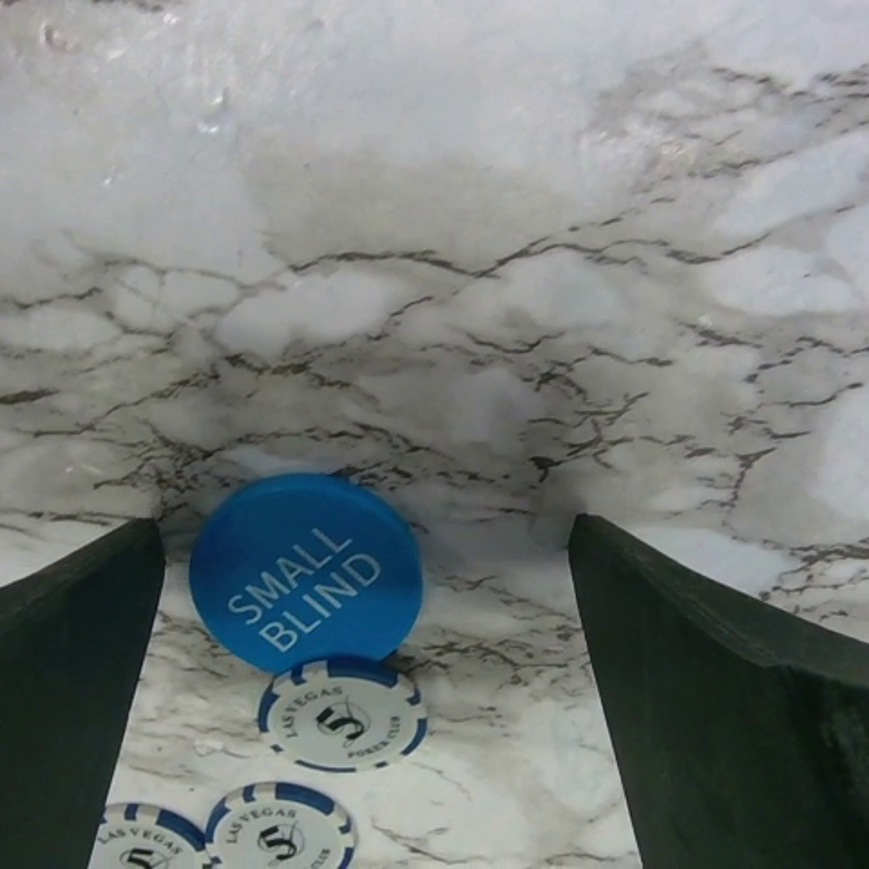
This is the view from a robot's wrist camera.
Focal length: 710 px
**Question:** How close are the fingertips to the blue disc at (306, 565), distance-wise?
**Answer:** 1.4 centimeters.

